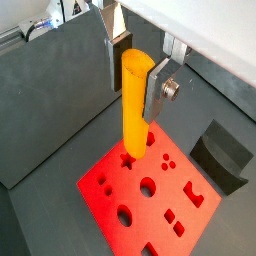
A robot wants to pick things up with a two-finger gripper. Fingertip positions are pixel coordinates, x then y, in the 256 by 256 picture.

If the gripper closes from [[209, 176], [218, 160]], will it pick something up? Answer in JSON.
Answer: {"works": true}

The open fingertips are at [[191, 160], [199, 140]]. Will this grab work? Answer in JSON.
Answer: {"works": false, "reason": "off_balance"}

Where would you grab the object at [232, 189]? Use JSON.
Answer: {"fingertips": [[216, 184], [225, 164]]}

